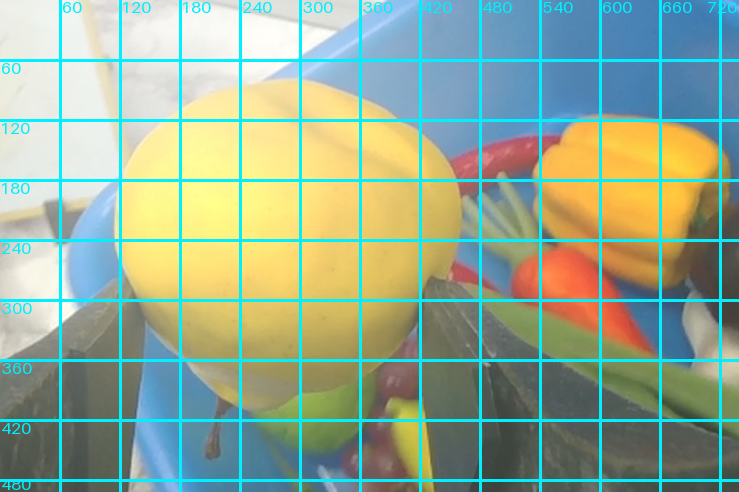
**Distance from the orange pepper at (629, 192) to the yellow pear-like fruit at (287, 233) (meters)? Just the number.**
0.250

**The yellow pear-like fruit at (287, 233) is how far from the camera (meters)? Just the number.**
0.125

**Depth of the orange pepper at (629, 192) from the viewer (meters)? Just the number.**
0.329

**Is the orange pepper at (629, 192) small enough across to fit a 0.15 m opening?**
Yes.

